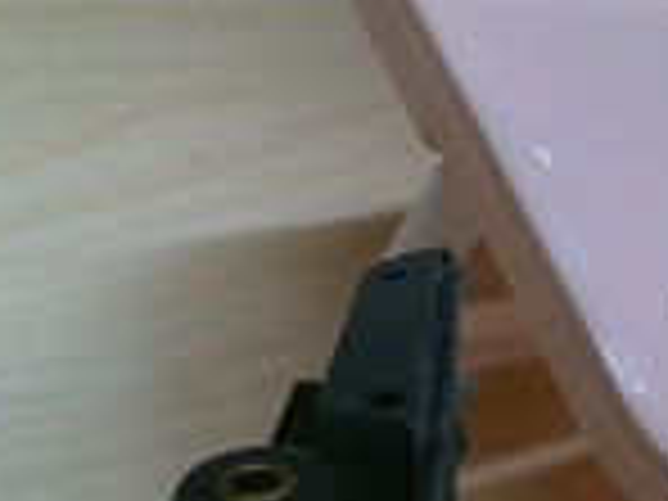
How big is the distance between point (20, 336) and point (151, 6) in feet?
0.350

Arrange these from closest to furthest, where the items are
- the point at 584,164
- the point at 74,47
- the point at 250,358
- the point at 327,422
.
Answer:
the point at 327,422 → the point at 584,164 → the point at 250,358 → the point at 74,47

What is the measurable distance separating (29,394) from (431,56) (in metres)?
0.119

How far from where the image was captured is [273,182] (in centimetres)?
27.1

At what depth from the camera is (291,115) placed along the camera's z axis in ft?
0.933

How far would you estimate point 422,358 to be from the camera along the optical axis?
84 mm

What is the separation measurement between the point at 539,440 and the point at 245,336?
0.269ft

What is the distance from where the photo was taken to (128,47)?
0.911ft

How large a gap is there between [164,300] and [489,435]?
89mm

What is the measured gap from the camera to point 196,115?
0.897 ft

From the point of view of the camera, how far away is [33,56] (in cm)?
26.6

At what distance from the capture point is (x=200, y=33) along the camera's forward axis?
288 mm

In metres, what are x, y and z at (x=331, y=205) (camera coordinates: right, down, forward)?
(0.000, -0.012, 0.273)

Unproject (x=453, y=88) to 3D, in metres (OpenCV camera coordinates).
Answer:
(0.019, -0.025, 0.152)

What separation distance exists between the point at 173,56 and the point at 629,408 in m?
0.201

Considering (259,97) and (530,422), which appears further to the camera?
(259,97)

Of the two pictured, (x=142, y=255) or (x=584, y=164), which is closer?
(x=584, y=164)

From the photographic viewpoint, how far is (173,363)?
0.237 metres

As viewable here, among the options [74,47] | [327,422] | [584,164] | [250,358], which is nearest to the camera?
[327,422]

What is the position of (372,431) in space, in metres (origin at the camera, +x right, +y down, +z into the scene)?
(0.003, 0.014, 0.076)

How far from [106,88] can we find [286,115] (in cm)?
4.8

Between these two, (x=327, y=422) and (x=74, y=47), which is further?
(x=74, y=47)

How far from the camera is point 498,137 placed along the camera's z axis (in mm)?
141
